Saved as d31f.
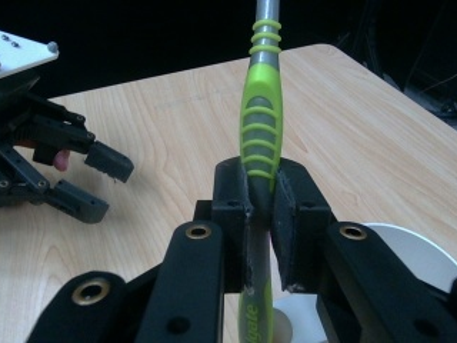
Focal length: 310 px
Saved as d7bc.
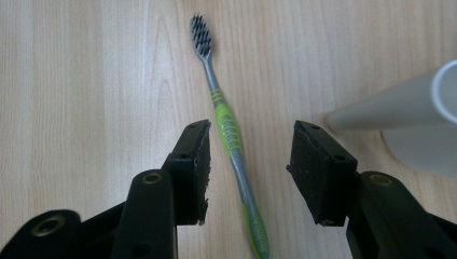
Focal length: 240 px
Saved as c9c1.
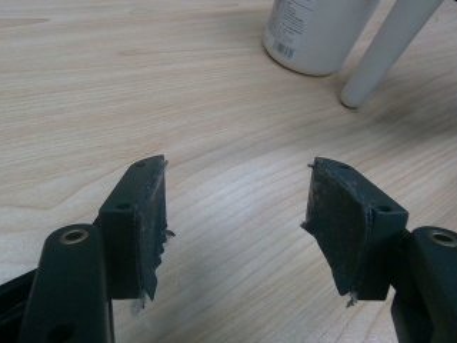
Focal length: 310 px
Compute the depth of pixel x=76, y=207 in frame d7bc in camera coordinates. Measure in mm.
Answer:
169 millimeters
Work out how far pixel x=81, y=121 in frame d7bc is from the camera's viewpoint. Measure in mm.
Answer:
174 millimeters
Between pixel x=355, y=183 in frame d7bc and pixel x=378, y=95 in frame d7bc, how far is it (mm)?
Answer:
59 millimeters
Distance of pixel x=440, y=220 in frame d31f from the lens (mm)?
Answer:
295 millimeters
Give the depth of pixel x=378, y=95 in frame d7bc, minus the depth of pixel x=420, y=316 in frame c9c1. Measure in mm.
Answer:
45 millimeters
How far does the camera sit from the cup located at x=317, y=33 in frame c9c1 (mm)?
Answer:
225 millimeters
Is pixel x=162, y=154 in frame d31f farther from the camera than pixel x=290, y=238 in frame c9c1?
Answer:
Yes
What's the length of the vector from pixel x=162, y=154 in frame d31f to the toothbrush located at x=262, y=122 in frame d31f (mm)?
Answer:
290 millimeters
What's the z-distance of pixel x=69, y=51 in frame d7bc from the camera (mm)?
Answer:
177 millimeters
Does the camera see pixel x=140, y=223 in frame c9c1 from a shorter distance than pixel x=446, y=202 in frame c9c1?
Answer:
Yes
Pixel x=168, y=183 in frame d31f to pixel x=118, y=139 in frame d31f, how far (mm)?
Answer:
100 millimeters
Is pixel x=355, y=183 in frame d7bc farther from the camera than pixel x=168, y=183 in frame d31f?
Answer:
No
